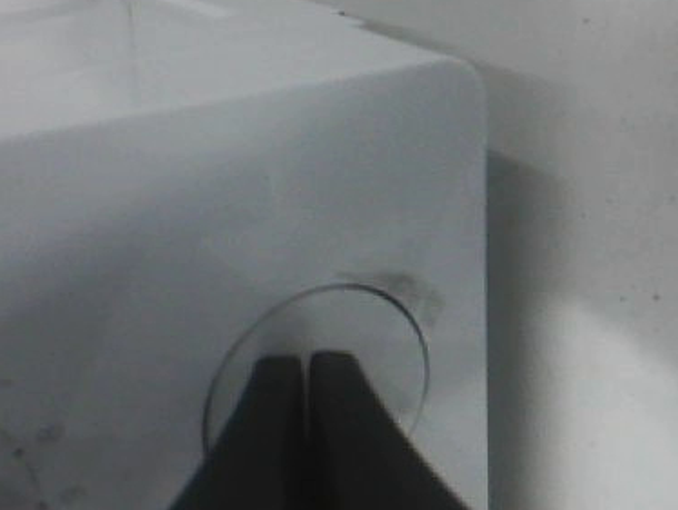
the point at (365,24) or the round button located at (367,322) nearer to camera round button located at (367,322)
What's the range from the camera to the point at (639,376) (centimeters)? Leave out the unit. 13.3
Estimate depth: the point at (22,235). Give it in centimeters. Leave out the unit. 9.9
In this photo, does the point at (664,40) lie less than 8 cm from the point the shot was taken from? No
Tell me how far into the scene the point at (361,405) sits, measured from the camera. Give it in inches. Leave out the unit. 4.1
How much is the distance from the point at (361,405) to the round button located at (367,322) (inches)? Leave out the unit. 0.9
